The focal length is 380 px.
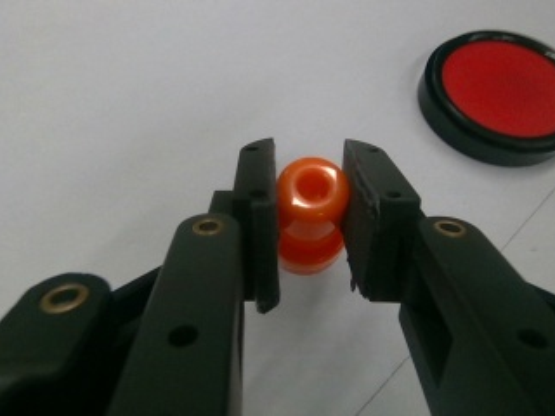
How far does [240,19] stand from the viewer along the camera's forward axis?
0.631 feet

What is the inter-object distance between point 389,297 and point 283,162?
0.080m

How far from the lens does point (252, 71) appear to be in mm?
176

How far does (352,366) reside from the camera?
120mm

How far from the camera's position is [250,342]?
12.3 centimetres

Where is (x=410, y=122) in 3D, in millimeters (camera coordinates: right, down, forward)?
(58, -38, 165)

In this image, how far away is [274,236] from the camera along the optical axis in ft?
0.282

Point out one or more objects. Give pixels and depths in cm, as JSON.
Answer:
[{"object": "red disc", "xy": [507, 89], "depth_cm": 15.8}, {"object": "orange bead", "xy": [311, 195], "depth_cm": 10.6}]

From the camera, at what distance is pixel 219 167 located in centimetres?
15.3

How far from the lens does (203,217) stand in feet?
0.271

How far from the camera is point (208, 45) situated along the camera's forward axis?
0.602 feet

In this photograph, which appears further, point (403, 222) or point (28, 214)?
point (28, 214)

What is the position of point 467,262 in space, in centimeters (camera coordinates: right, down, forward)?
(3.5, 1.0, 6.8)

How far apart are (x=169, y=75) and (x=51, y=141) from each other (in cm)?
5.8

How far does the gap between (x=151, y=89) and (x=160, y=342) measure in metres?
0.145

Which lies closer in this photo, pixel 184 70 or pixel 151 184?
pixel 151 184

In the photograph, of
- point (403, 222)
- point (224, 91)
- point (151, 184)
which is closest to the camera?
point (403, 222)

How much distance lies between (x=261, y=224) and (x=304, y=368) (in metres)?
0.061
